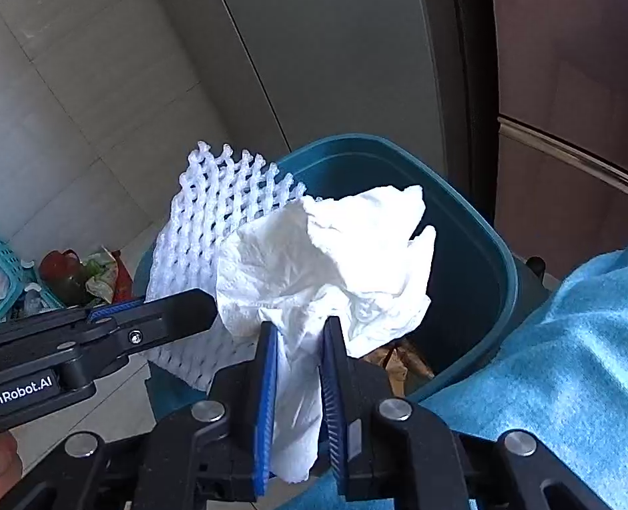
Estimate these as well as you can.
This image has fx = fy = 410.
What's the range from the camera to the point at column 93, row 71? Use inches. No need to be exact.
39 in

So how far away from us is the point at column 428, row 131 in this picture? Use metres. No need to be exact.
0.61 m

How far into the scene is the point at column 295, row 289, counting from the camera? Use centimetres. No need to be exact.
13 cm

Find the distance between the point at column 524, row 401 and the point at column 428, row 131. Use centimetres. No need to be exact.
58 cm

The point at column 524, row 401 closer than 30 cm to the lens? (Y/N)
Y

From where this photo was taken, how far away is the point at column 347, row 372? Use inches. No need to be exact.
4 in

